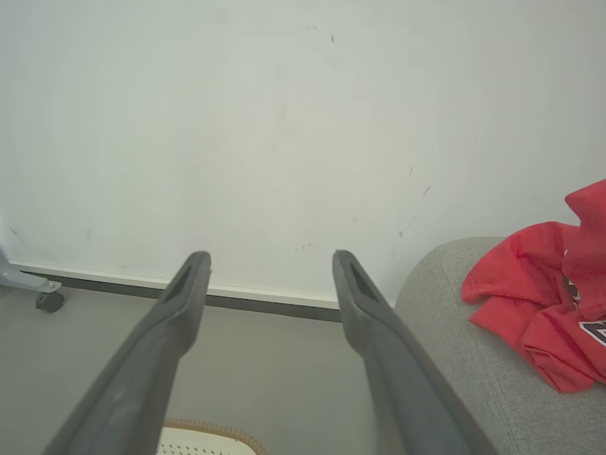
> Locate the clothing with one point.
(591, 297)
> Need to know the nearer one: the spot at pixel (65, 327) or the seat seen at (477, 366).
The seat seen at (477, 366).
